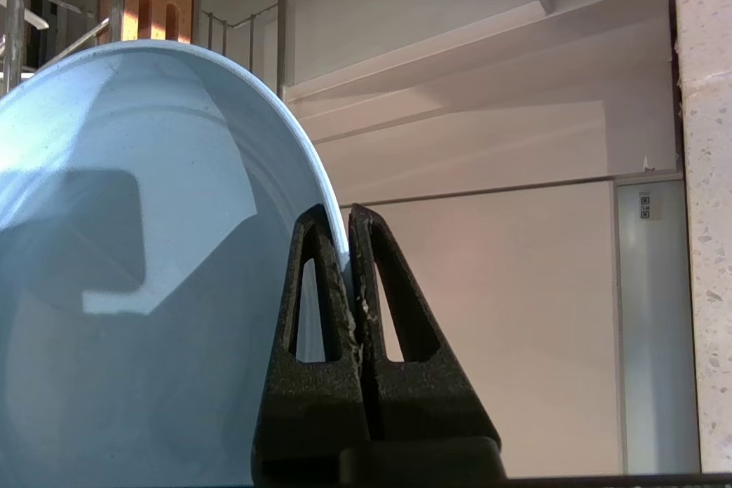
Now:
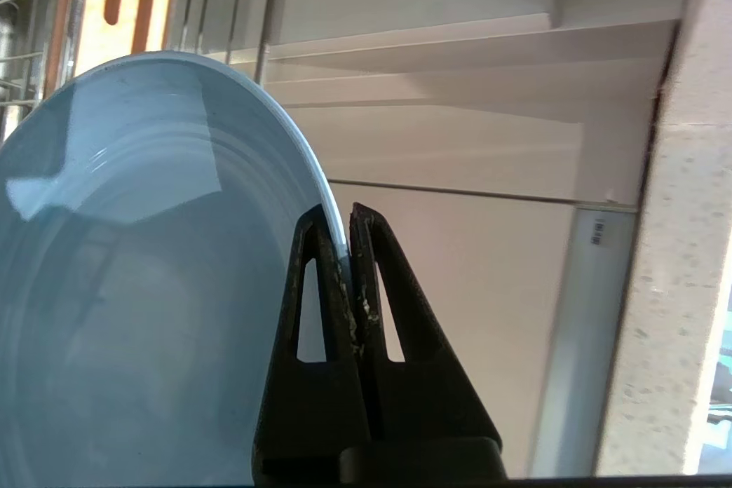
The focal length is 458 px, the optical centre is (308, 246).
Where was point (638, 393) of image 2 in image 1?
[726, 362]
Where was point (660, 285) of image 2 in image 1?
[723, 240]
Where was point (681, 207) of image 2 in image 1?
[725, 159]
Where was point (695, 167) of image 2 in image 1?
[731, 116]
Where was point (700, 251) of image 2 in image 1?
out of view
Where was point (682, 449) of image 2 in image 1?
out of view
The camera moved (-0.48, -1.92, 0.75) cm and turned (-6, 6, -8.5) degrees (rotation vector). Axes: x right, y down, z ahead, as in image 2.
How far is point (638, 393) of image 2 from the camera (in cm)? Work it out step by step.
Same point in image 1: (726, 362)
Lens distortion: small
Corrected for the turn = (726, 362) rotated by (6, -6, 8.5) degrees = (621, 356)
Shift in y = 356 − 393 = -37 px
Pixels from centre = 356 − 246 = 110 px
Depth = (focal length × move down − pixels from centre × move ahead) ÷ shift = (458 × (-1.92) − 110 × 0.75) ÷ (-37) = (-879.36 − 82.5) ÷ (-37) = -961.86 ÷ (-37) = 26.0 cm
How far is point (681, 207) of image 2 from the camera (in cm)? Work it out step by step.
Same point in image 1: (725, 159)
Lens distortion: small
Corrected for the turn = (725, 159) rotated by (6, -6, 8.5) degrees = (662, 174)
Shift in y = 174 − 207 = -33 px
Pixels from centre = 174 − 246 = -72 px
Depth = (focal length × move down − pixels from centre × move ahead) ÷ shift = (458 × (-1.92) − (-72) × 0.75) ÷ (-33) = (-879.36 − (-54)) ÷ (-33) = -825.36 ÷ (-33) = 25.0 cm
